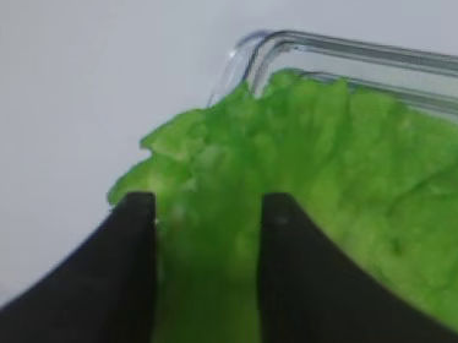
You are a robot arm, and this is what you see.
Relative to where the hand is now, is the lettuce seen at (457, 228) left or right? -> right
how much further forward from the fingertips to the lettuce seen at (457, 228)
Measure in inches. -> about 0.7 in
